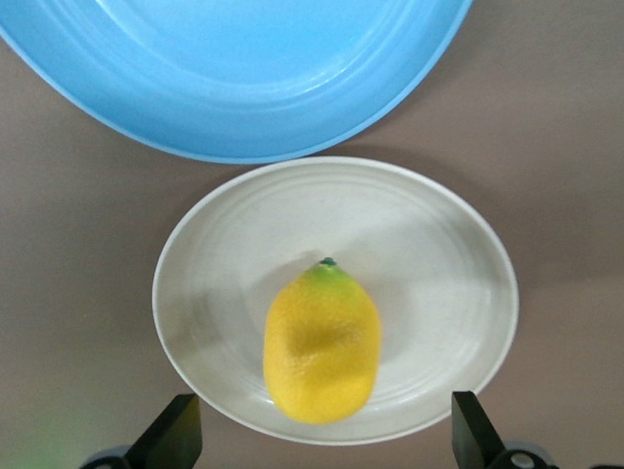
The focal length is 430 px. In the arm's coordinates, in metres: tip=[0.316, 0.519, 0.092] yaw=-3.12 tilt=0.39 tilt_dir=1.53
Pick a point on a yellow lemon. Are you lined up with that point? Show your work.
Yellow lemon: pixel (322, 347)
Going straight down, the gripper lands at: (333, 329)
Error right in the image: about -0.005 m
Error up in the image: about -0.007 m
Image right, in the arm's axes = (cos(yaw), sin(yaw)) = (cos(-3.12), sin(-3.12)) = (-1.000, -0.022)
Image up, in the arm's axes = (-sin(yaw), cos(yaw)) = (0.022, -1.000)
Move = error right * image right + error up * image up = -0.005 * (-1.000, -0.022) + (-0.007) * (0.022, -1.000) = (0.005, 0.007) m
New position = tip + move = (0.316, 0.519) + (0.005, 0.007) = (0.321, 0.526) m
Length of the move = sqrt(0.005^2 + 0.007^2) = 0.009 m
Lined up (within 0.02 m)? 0.009 < 0.02, so yes
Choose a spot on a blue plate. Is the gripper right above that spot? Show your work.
Blue plate: pixel (243, 54)
Going straight down, the gripper lands at: (333, 329)
Error right in the image: about -0.038 m
Error up in the image: about 0.115 m
Image right, in the arm's axes = (cos(yaw), sin(yaw)) = (cos(-3.12), sin(-3.12)) = (-1.000, -0.022)
Image up, in the arm's axes = (-sin(yaw), cos(yaw)) = (0.022, -1.000)
Move = error right * image right + error up * image up = -0.038 * (-1.000, -0.022) + 0.115 * (0.022, -1.000) = (0.041, -0.114) m
New position = tip + move = (0.316, 0.519) + (0.041, -0.114) = (0.357, 0.405) m
Length of the move = sqrt(0.041^2 + (-0.114)^2) = 0.121 m
Lined up (within 0.02 m)? 0.121 >= 0.02, so no
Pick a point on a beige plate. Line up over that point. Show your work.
Beige plate: pixel (463, 253)
Going straight down, the gripper lands at: (333, 329)
Error right in the image: about 0.065 m
Error up in the image: about 0.020 m
Image right, in the arm's axes = (cos(yaw), sin(yaw)) = (cos(-3.12), sin(-3.12)) = (-1.000, -0.022)
Image up, in the arm's axes = (-sin(yaw), cos(yaw)) = (0.022, -1.000)
Move = error right * image right + error up * image up = 0.065 * (-1.000, -0.022) + 0.020 * (0.022, -1.000) = (-0.065, -0.021) m
New position = tip + move = (0.316, 0.519) + (-0.065, -0.021) = (0.251, 0.498) m
Length of the move = sqrt((-0.065)^2 + (-0.021)^2) = 0.068 m
Lined up before moving (within 0.02 m)? 0.068 >= 0.02, so no
